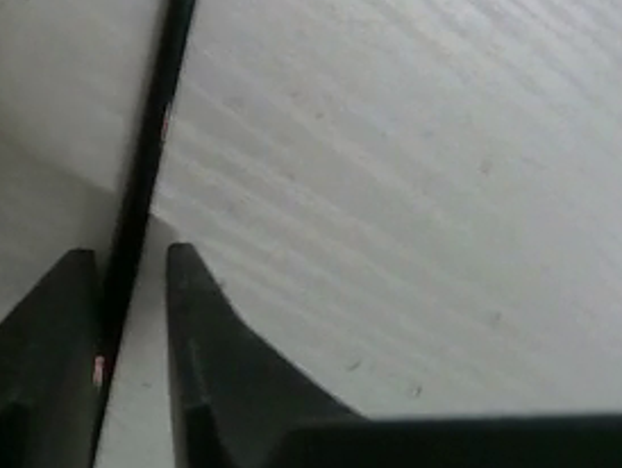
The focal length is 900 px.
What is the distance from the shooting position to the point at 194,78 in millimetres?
141

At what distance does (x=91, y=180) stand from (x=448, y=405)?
8.2cm

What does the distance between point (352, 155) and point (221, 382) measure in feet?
0.239

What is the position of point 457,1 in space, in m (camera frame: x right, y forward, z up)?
(0.023, 0.147, 0.038)

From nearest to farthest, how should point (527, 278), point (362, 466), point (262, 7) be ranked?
point (362, 466) → point (262, 7) → point (527, 278)

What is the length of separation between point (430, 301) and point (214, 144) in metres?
0.051

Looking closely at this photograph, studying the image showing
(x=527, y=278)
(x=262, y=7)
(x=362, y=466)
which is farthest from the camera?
(x=527, y=278)

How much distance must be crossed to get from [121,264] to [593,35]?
0.289ft

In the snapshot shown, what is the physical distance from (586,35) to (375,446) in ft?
0.442

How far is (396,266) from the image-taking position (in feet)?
0.540

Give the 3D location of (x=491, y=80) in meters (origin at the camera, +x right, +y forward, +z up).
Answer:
(0.030, 0.155, 0.026)

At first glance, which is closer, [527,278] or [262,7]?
[262,7]

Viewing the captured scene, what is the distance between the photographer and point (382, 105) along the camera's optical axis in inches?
5.96

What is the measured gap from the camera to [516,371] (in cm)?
18.0

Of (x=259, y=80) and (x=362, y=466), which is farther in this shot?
(x=259, y=80)

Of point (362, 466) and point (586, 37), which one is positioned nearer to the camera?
point (362, 466)

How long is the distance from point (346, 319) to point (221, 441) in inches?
3.73

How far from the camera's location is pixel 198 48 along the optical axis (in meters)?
0.139

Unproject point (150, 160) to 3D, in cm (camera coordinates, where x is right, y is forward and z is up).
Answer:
(-2.6, 14.5, 1.2)

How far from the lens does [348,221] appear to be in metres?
0.159

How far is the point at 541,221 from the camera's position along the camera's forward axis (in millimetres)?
168

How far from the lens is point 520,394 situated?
183 mm

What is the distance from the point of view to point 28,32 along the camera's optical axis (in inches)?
5.16
